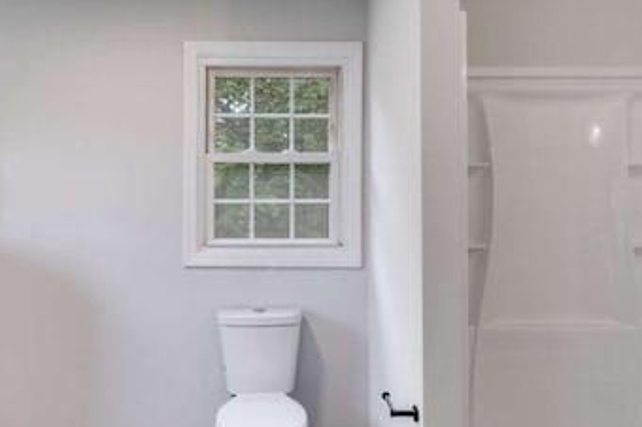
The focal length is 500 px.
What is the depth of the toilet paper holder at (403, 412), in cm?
159.6
